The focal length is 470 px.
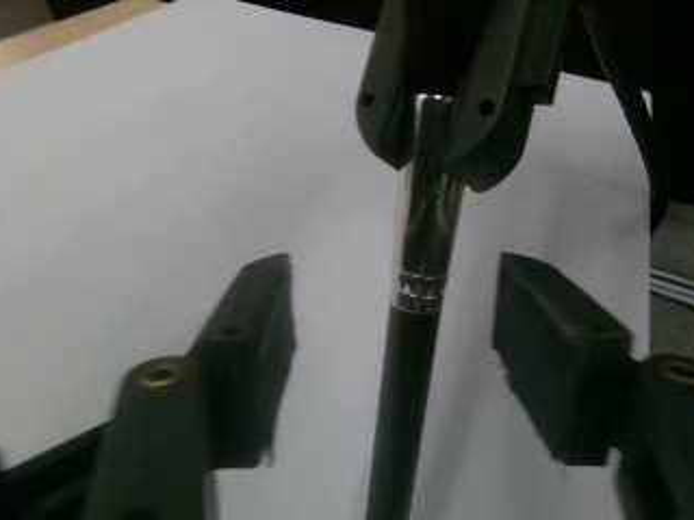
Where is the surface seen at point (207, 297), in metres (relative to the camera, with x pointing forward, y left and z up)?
(0.227, 0.068, -0.018)

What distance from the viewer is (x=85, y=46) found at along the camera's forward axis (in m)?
0.424

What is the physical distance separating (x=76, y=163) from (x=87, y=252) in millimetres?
86

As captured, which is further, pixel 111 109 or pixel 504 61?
pixel 111 109

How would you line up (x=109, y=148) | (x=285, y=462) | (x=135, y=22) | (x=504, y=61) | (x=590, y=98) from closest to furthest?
(x=504, y=61) < (x=285, y=462) < (x=109, y=148) < (x=590, y=98) < (x=135, y=22)

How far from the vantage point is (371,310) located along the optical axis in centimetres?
22.9

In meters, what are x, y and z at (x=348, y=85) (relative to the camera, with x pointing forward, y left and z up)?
(0.401, -0.001, 0.149)

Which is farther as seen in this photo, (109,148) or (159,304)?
(109,148)

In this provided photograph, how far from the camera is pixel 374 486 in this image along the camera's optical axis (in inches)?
3.94

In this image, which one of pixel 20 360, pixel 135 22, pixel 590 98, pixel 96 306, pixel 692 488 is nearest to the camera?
pixel 692 488

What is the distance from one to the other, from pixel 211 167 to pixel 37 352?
14.9 cm

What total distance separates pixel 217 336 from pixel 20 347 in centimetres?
17.9

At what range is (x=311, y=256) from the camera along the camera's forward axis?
0.826 feet

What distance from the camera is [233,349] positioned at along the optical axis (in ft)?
0.233

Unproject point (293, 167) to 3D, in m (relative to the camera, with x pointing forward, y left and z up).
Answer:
(0.309, 0.035, 0.060)

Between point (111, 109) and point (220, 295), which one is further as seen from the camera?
point (111, 109)

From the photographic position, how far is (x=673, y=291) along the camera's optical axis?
1.068 meters

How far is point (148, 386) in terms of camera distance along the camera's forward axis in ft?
0.216

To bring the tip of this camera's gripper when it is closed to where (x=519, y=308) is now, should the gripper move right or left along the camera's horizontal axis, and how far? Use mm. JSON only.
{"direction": "right", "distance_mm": 23}

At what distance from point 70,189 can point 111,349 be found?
0.418ft

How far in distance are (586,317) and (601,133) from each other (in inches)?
13.89

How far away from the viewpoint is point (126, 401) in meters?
0.063

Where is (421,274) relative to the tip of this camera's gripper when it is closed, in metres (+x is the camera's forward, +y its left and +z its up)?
(-0.016, -0.005, 0.004)

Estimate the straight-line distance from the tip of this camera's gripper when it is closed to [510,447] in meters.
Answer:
0.112

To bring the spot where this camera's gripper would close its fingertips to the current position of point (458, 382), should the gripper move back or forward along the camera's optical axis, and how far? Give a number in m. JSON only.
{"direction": "forward", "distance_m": 0.091}

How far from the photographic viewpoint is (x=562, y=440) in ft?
0.248

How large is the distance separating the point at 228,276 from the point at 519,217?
176mm
